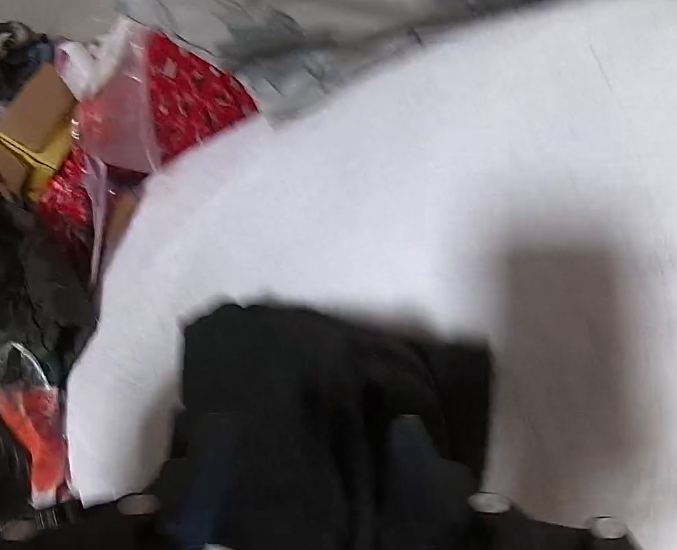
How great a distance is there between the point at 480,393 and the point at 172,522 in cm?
15.2

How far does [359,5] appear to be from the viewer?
0.34 m

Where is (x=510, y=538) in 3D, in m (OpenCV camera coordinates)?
(0.035, 0.050, 0.065)

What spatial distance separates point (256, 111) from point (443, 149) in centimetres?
45.5

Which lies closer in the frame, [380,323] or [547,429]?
[547,429]

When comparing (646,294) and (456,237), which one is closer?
(646,294)

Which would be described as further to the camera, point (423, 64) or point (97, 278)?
point (97, 278)

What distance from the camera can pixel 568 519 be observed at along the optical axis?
0.432ft

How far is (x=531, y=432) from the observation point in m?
0.16

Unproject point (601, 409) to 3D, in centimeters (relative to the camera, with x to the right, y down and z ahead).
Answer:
(11.3, 5.4, 14.5)

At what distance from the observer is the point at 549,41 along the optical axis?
25.2cm

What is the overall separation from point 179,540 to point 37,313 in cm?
75.8

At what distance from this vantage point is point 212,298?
0.38m

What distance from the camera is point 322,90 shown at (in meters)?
0.44

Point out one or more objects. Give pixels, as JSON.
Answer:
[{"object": "pants", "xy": [330, 426]}]

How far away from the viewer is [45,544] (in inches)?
2.21

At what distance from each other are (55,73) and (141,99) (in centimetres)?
47.5

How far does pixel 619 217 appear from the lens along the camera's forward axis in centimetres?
17.3
